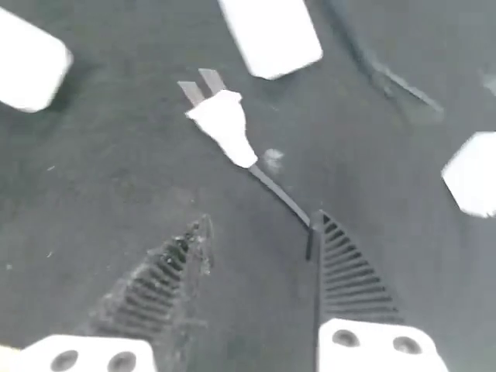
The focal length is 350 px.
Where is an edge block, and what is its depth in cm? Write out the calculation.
Position in the image: (472, 181)
Opposite edges: (468, 139), (468, 214)
Size in pixels = 214 - 139 = 75 px
Real size: about 5.8 cm
Depth = focal length * real size / size in pixels = 350 * 5.8 / 75 = 27.1 cm
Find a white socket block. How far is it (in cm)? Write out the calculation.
Position in the image: (272, 31)
Opposite edges: (236, 43), (309, 14)
Size in pixels = sqrt((309 - 236)^2 + (43 - 14)^2) = 79 px
Real size: about 4.1 cm
Depth = focal length * real size / size in pixels = 350 * 4.1 / 79 = 18.2 cm
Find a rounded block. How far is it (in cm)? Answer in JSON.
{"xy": [28, 70], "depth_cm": 14.5}
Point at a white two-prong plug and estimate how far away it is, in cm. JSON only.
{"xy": [222, 120], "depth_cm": 19.6}
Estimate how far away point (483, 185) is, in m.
0.262
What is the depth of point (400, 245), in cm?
25.3
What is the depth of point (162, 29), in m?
0.179
